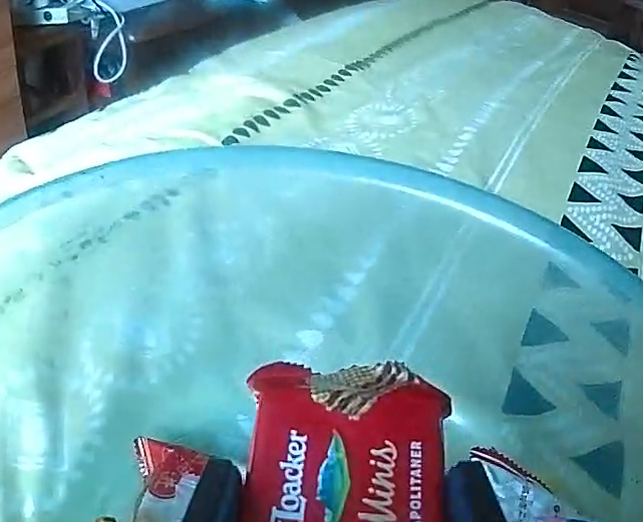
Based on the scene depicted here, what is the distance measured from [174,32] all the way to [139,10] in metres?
0.114

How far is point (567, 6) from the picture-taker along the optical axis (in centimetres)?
188.8

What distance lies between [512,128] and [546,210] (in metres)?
0.166

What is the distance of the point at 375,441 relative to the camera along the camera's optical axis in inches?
4.66

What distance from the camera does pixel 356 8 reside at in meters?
0.966

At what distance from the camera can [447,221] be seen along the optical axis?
1.007 feet

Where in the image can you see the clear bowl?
(44, 349)

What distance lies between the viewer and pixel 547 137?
661mm

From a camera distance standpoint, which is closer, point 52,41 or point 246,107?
point 246,107

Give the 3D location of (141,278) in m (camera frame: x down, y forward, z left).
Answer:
(0.009, 0.387, 0.115)

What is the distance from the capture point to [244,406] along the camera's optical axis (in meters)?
0.325

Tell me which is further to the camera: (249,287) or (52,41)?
(52,41)

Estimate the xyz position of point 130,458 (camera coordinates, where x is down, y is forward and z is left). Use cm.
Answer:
(9.6, 28.5, 9.5)

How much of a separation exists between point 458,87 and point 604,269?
1.715ft

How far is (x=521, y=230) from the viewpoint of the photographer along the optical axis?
29.0 centimetres

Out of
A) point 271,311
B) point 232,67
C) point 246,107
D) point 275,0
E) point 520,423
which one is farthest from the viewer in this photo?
point 275,0

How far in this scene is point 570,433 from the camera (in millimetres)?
306

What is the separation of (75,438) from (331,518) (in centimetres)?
22.3
